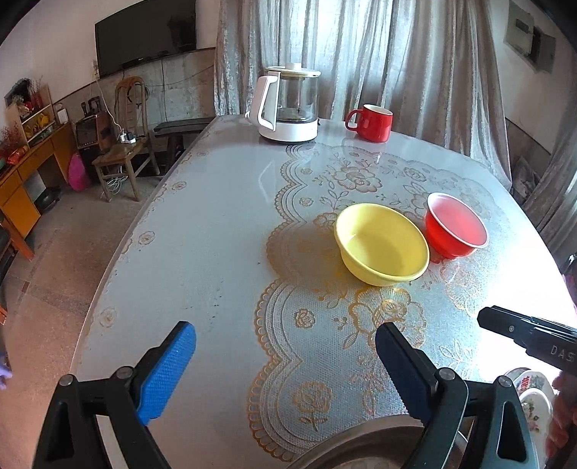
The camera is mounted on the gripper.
Of the point at <162, 375> and the point at <177, 412>, which sits deeper in the scene?
Options: the point at <177, 412> | the point at <162, 375>
the point at <177, 412>
What distance is there between the point at <160, 211> and the point at <181, 252>?
Options: 7.2 inches | 13.5 inches | 3.9 inches
3.9 inches
At what distance from the camera does the point at <210, 62> appear?
Options: 85.4 inches | 52.5 inches
52.5 inches
Check: the point at <244, 370> nearer than 5.3 inches to camera?
Options: Yes | No
No
Tell me the distance from the viewpoint to the point at <331, 272>.
Options: 10.2 inches | 3.7 inches | 6.2 inches | 17.0 inches
10.2 inches
How far is the point at <181, 252> from where the picture was taken?
Options: 3.9 inches | 6.3 inches | 10.4 inches
10.4 inches
Camera-to-point at <160, 211> range?
Options: 43.7 inches | 6.6 inches | 23.3 inches | 12.4 inches
12.4 inches
